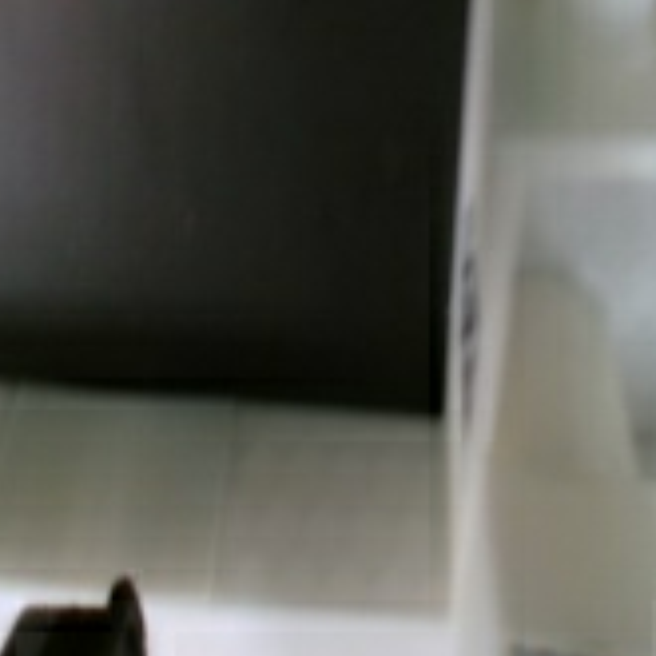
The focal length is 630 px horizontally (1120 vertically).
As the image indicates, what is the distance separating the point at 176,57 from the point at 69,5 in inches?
0.71

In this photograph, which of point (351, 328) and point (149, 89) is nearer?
point (149, 89)

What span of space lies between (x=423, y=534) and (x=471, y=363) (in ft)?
0.134

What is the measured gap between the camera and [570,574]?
94mm

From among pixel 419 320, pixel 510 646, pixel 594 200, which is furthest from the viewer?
pixel 419 320

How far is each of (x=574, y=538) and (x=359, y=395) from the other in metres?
0.059

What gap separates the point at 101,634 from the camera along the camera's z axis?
3.06 inches

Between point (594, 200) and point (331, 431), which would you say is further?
point (331, 431)

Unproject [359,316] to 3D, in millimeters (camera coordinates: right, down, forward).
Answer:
(7, -1, 134)

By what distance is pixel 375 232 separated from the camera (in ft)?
0.405

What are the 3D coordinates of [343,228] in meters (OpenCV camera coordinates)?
(0.003, -0.011, 0.124)

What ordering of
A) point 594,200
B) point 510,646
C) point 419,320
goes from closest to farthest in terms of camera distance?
1. point 510,646
2. point 594,200
3. point 419,320

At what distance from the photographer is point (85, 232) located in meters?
0.132

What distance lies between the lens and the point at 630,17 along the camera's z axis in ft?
0.261

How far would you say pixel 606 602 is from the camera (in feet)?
0.302

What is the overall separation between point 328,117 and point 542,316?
0.044 m

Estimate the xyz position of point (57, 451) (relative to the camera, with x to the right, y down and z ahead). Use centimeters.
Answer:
(-6.1, 1.6, 14.7)

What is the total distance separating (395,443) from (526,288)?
40 millimetres

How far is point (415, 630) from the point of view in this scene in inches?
5.09

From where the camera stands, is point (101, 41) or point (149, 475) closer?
point (101, 41)

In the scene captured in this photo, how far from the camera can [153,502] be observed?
0.464 feet

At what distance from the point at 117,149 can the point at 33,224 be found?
0.024m

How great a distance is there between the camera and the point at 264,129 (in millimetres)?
116
